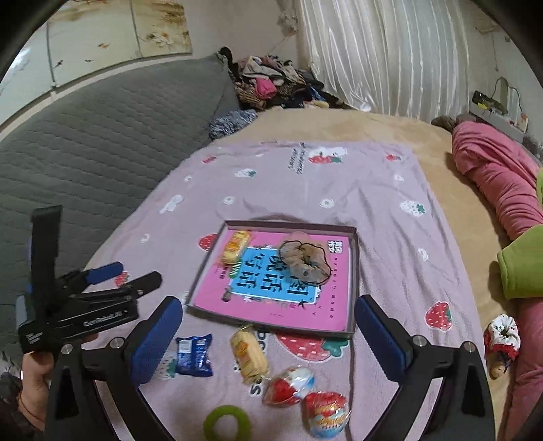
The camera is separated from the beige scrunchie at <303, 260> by 37.8 cm.
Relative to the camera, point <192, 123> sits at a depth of 99.9 cm.
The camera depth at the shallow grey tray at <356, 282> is 34.5 cm.
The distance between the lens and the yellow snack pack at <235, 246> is 43.7 cm.
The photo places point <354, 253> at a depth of 39.1 cm.
